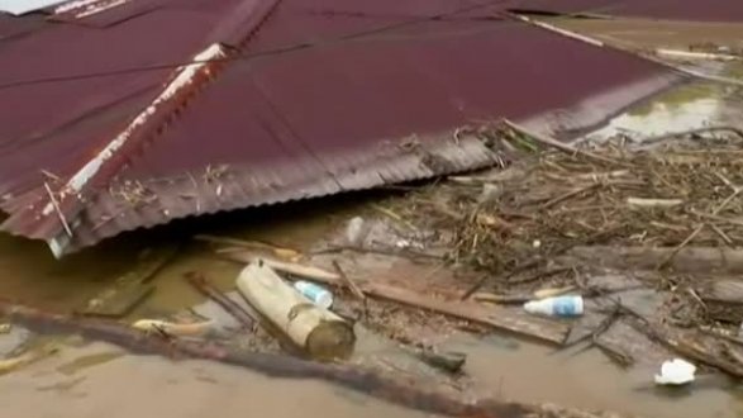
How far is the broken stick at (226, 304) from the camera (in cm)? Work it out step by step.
Endpoints: (185, 272), (256, 330)
Actual span: about 45.1 cm
Apparent span = sqrt((256 - 185)^2 + (330 - 272)^2) = 92 px
Focal length: about 1210 px
Depth = focal length * actual span / apparent span = 1210 * 45.1 / 92 = 593.2 cm
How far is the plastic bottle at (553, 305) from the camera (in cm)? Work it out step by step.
Endpoints: (523, 305), (584, 305)
Actual span: about 28.1 cm
Apparent span = 584 - 523 = 61 px
Depth = focal length * actual span / apparent span = 1210 * 28.1 / 61 = 557.4 cm
